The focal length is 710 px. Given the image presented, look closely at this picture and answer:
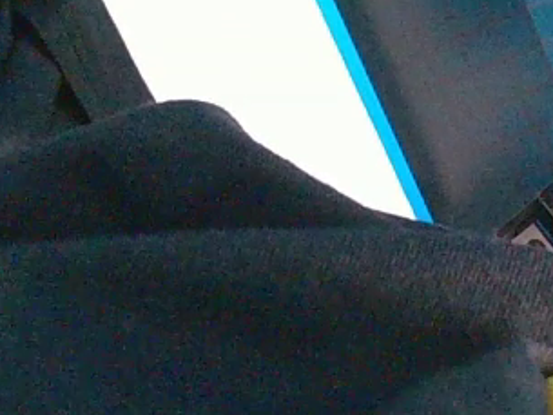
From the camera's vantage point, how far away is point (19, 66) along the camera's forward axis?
0.32m

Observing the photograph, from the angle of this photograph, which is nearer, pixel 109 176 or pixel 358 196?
pixel 109 176

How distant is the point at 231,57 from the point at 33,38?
0.620 ft

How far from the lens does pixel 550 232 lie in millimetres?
172

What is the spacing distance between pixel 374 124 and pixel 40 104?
42.3 centimetres

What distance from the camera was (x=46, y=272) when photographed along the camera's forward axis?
0.285 feet

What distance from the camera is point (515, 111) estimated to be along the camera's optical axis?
0.67 m

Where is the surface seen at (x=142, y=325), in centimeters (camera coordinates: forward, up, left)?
(8.1, -1.3, 1.4)

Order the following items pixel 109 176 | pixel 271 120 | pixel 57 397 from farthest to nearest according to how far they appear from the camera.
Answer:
pixel 271 120, pixel 109 176, pixel 57 397

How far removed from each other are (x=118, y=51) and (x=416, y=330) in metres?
0.33

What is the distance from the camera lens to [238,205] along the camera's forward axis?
0.10m

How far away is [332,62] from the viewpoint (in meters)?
0.64

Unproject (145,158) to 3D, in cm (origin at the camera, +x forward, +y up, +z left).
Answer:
(10.1, 0.7, 1.8)

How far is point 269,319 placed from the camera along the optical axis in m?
0.08

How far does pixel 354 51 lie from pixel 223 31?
0.24 m

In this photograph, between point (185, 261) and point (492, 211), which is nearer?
point (185, 261)

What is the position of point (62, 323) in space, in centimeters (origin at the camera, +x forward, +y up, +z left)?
(8.2, -1.2, 2.3)

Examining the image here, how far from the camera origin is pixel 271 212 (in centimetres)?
9.5

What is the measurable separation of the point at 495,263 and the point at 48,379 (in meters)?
0.05

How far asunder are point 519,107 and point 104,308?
2.120 feet

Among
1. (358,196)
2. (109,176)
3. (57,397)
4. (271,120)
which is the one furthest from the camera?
(358,196)

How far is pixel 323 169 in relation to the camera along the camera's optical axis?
1.858 feet

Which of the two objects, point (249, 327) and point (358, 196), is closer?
point (249, 327)
